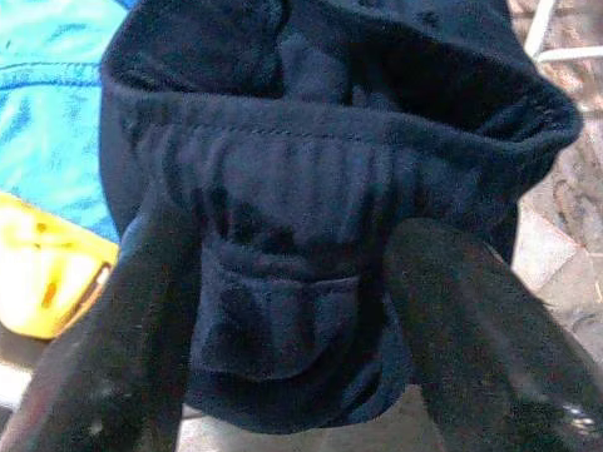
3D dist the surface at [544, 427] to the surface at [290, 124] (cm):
5.8
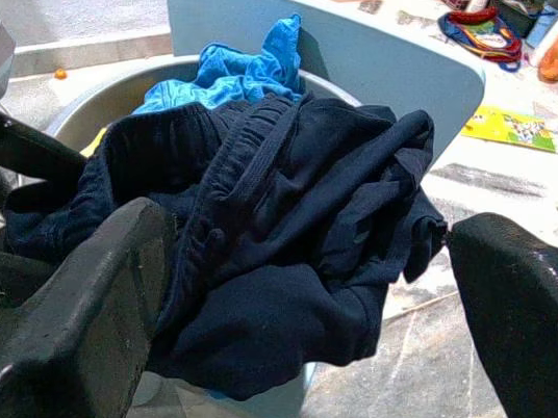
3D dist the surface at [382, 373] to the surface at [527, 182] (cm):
73.4
